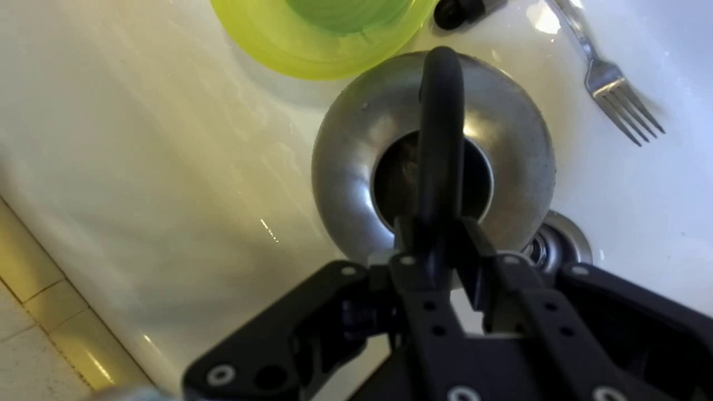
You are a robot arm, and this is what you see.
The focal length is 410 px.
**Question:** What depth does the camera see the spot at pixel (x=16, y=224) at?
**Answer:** ~271 mm

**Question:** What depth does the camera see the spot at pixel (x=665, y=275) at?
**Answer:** ~356 mm

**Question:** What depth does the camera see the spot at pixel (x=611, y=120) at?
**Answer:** ~337 mm

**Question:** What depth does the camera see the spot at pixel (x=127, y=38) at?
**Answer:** ~396 mm

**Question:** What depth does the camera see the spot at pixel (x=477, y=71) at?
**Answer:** ~221 mm

